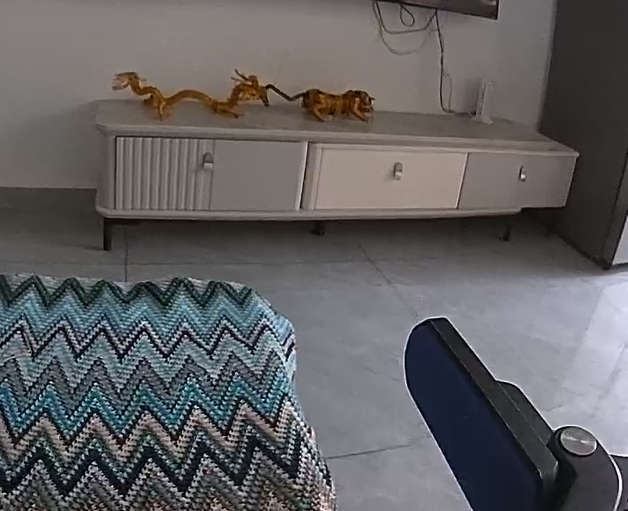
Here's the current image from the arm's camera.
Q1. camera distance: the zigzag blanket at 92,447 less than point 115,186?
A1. Yes.

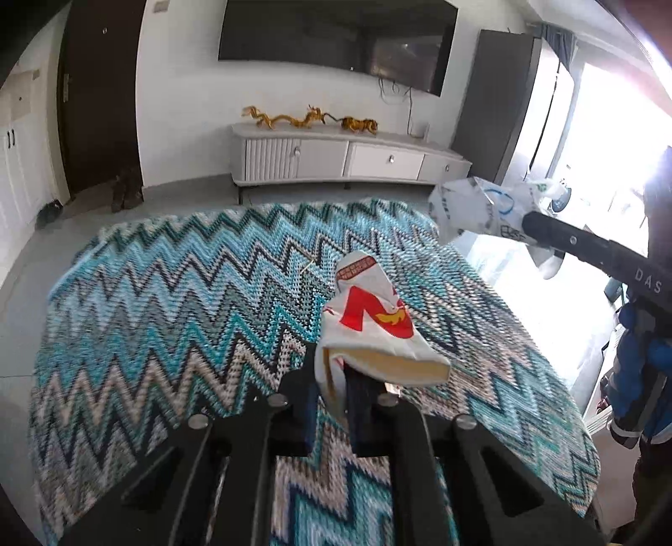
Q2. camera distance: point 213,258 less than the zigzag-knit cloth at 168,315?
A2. No.

